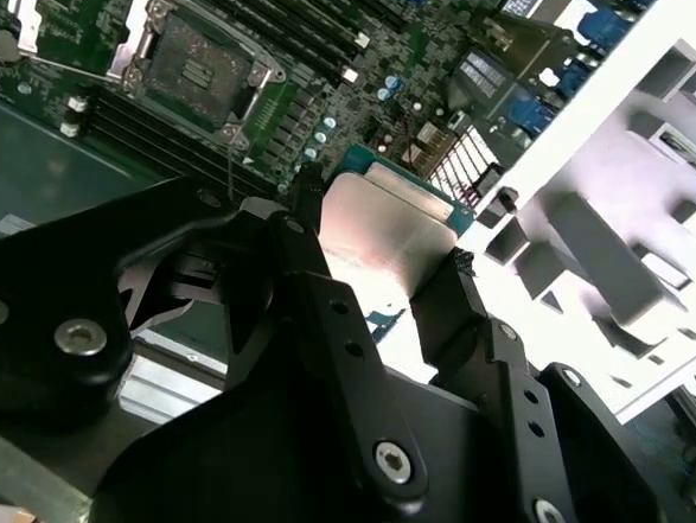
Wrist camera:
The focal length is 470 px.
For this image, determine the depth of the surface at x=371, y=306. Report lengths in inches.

Approximately 6.1 in.

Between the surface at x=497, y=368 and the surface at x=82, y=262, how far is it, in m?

Approximately 0.081 m.

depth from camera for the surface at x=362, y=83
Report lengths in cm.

Approximately 31.6 cm.

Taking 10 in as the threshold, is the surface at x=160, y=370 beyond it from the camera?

Yes.

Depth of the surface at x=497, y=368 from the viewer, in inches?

Approximately 3.9 in.

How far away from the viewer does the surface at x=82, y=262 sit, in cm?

Approximately 7.4 cm.

